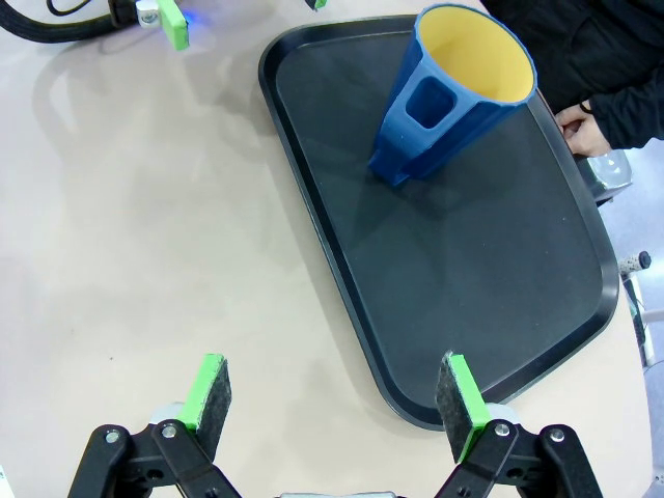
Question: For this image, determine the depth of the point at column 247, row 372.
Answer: 23.3 cm

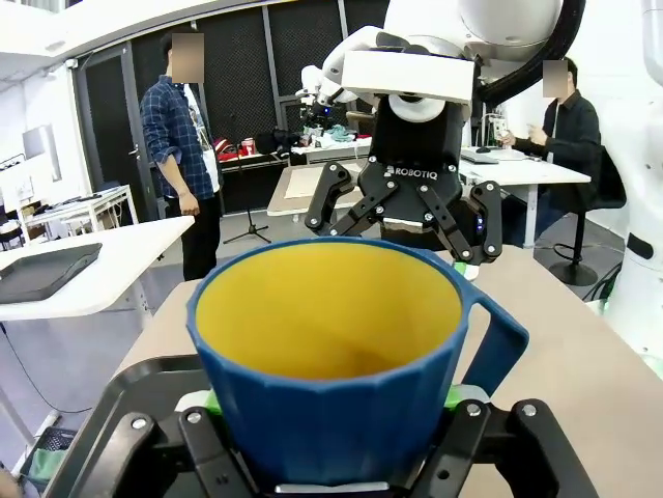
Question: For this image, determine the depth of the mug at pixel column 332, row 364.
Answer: 14.2 cm

